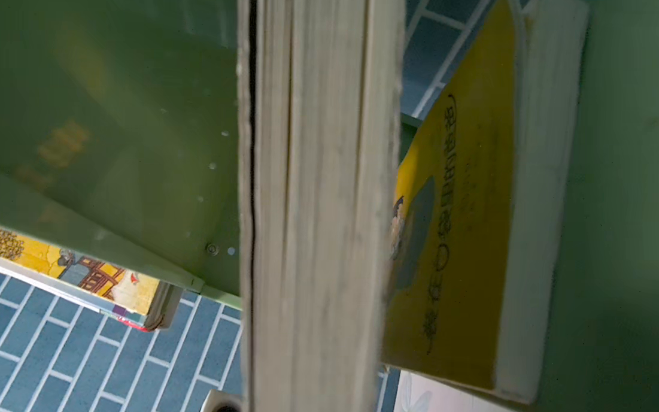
Which sits further from the lens, the spot at pixel x=106, y=243 or the spot at pixel x=46, y=314? -> the spot at pixel x=46, y=314
How far is the spot at pixel x=78, y=389 from where the picture was taken, in cm? Roughly is fine. -> 57 cm
which is deeper the spot at pixel x=600, y=92 or the spot at pixel x=49, y=315 -> the spot at pixel x=49, y=315
Quick one: depth of the spot at pixel x=51, y=277, in cm? Roughly is fine. -> 24 cm
How far into the scene is the spot at pixel x=158, y=390, counting from the camera, in cm? Roughly is fine. -> 59 cm
what's the real distance the spot at pixel x=106, y=243 to the spot at pixel x=78, y=389
Give it in cm. Roughly is fine. -> 58 cm
What is the true 3D distance from the spot at pixel x=46, y=314 to the spot at pixel x=158, y=390, in cm? Roughly is fine. -> 21 cm
